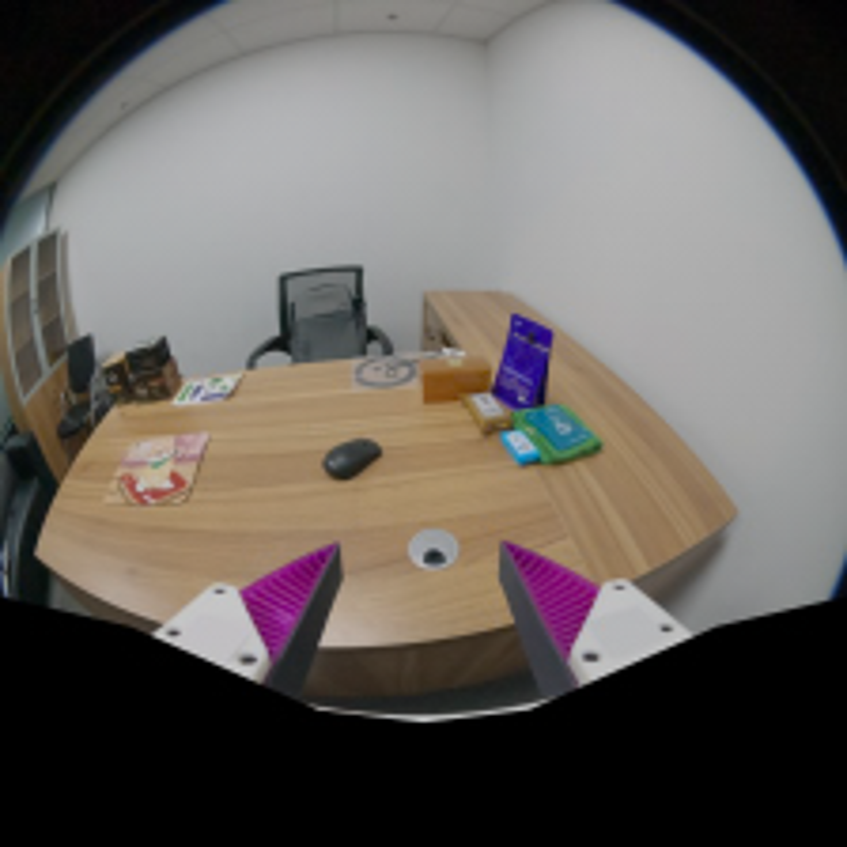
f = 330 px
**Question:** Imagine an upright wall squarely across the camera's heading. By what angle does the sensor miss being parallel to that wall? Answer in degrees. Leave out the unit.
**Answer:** 37

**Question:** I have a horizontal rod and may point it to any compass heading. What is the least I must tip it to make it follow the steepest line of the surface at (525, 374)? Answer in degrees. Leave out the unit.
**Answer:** 79

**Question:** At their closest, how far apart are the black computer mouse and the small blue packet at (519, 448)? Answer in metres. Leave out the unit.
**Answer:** 0.229

